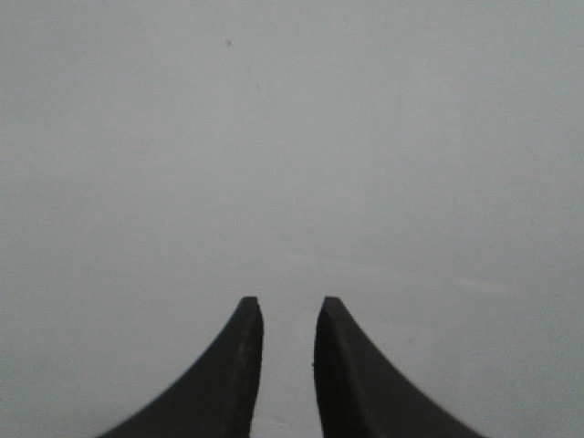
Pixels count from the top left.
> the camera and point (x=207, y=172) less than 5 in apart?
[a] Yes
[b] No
[b] No
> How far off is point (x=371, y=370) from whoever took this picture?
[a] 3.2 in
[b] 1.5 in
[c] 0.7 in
[a] 3.2 in
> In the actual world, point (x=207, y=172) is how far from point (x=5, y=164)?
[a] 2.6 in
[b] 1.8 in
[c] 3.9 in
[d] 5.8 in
[c] 3.9 in
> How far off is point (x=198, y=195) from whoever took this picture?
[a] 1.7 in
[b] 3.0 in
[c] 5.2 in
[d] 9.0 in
[d] 9.0 in
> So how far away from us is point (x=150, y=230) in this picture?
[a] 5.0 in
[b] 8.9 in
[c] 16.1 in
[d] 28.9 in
[b] 8.9 in
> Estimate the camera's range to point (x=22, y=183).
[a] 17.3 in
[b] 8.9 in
[b] 8.9 in
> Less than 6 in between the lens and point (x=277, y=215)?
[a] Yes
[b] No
[b] No
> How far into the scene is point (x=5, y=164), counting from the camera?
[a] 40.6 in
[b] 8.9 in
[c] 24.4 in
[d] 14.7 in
[b] 8.9 in
